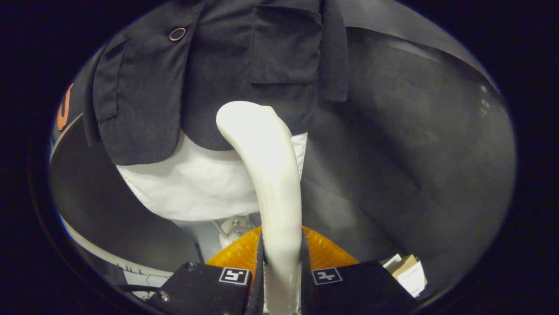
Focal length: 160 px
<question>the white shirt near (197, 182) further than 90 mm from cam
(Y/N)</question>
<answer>Y</answer>
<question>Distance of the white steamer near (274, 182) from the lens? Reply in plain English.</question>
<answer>114 mm, roughly.</answer>
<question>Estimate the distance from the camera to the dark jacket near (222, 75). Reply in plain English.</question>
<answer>The dark jacket near (222, 75) sits about 151 mm away.</answer>
